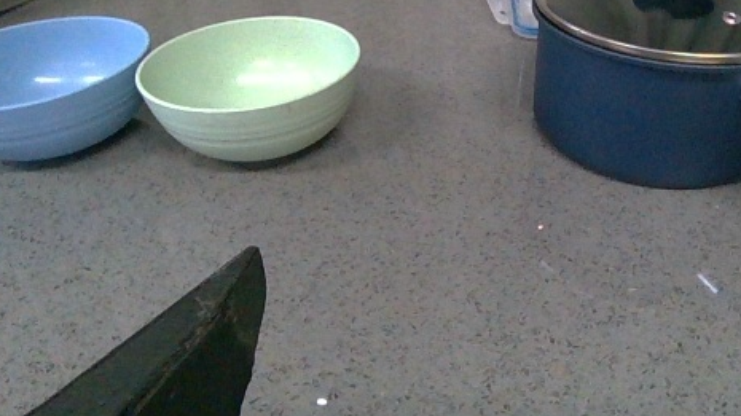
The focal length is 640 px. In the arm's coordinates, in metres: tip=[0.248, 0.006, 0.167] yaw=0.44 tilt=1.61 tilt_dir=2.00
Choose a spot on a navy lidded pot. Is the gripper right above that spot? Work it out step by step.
Navy lidded pot: pixel (662, 91)
Spot straight below the gripper: below the picture
Gap right in the picture: about 0.096 m
Gap up in the picture: about 0.225 m
Picture right, in the arm's axes = (cos(yaw), sin(yaw)) = (cos(0.44), sin(0.44)) = (0.905, 0.426)
Picture up, in the arm's axes = (-sin(yaw), cos(yaw)) = (-0.426, 0.905)
Move = gap right * picture right + gap up * picture up = 0.096 * (0.905, 0.426) + 0.225 * (-0.426, 0.905) = (-0.009, 0.245) m
Goal = tip + move = (0.248, 0.006) + (-0.009, 0.245) = (0.239, 0.251) m
Distance to move = sqrt((-0.009)^2 + 0.245^2) = 0.245 m
Lined up (within 0.02 m)? 0.245 >= 0.02, so no
